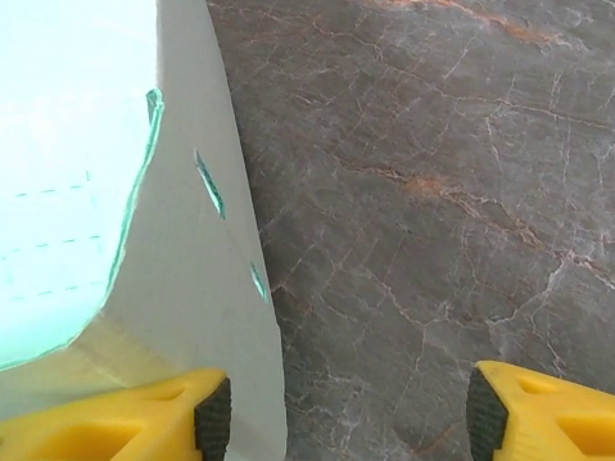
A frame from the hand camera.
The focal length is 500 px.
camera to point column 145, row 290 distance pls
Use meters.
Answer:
0.080 meters.
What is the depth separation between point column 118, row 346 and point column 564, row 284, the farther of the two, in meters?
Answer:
0.110 meters.
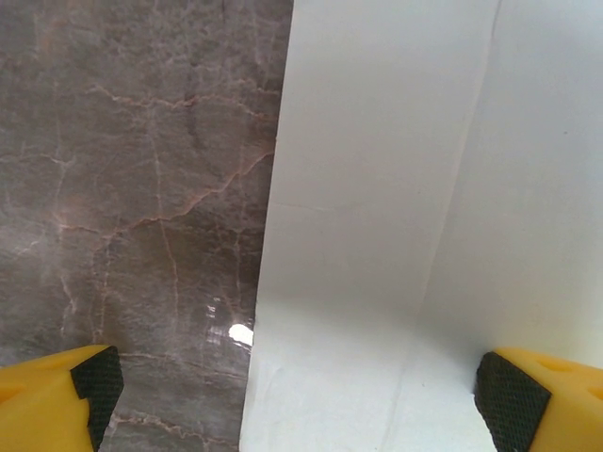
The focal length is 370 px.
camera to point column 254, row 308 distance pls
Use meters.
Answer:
0.095 meters.
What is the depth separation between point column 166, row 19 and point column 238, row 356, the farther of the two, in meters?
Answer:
0.021 meters.
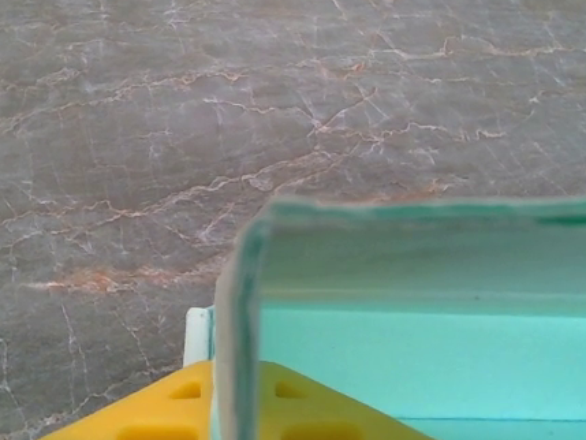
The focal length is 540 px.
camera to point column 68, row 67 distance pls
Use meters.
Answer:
0.256 meters.
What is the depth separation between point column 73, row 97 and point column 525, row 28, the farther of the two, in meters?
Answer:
0.097 meters.
